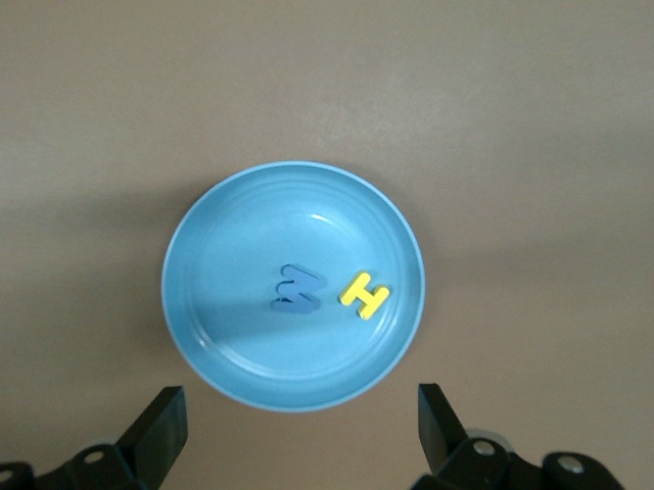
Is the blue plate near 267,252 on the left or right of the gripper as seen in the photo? left
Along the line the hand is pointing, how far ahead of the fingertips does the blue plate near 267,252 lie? ~15.1 cm
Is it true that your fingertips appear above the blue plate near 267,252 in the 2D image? no
